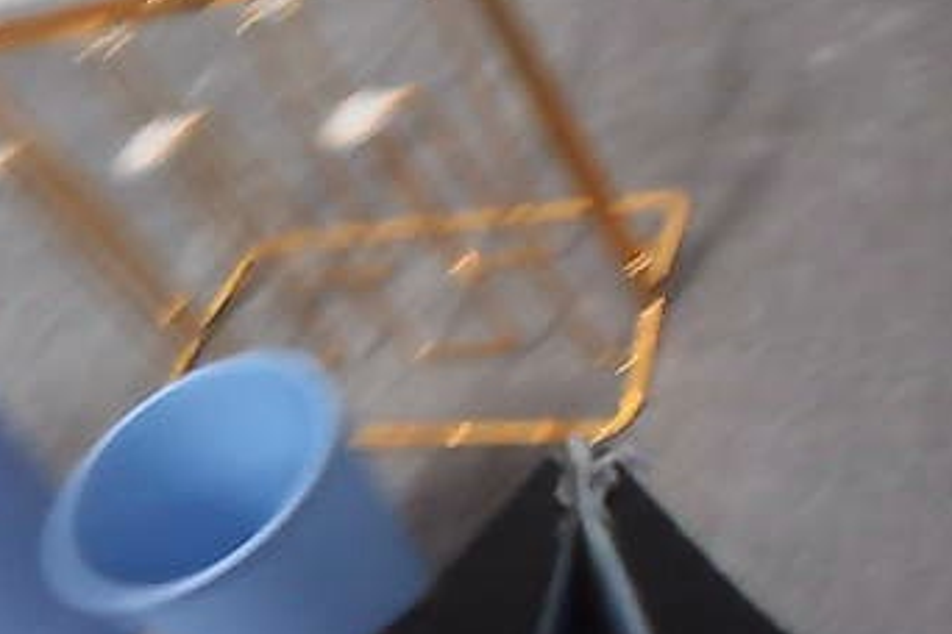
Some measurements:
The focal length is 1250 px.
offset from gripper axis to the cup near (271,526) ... Left by 3.2 inches, down by 4.3 inches.
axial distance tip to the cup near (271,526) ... 6.1 inches.
